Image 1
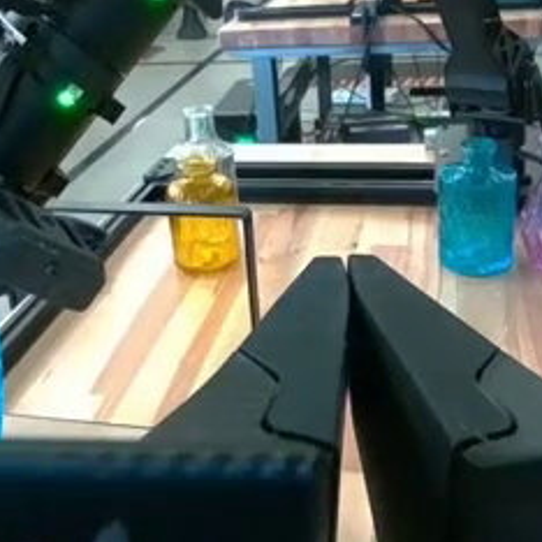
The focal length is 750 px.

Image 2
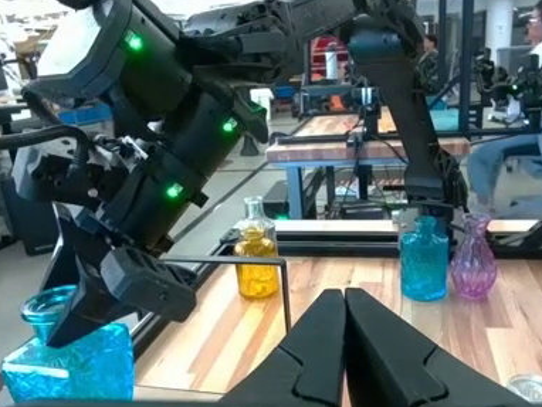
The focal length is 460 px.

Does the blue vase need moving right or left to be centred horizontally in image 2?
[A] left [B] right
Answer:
[A] left
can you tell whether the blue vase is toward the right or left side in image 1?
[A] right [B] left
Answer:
[A] right
